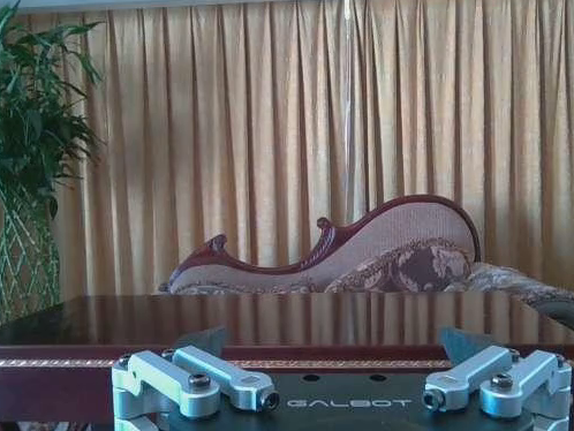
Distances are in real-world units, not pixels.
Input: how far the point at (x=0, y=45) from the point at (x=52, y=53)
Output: about 1.1 feet
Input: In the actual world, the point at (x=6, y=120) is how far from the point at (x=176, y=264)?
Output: about 4.2 feet
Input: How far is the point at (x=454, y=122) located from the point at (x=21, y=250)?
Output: about 8.6 feet
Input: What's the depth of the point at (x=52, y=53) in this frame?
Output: about 8.6 feet
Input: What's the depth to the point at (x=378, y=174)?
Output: about 9.6 feet
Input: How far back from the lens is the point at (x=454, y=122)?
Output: about 9.3 feet
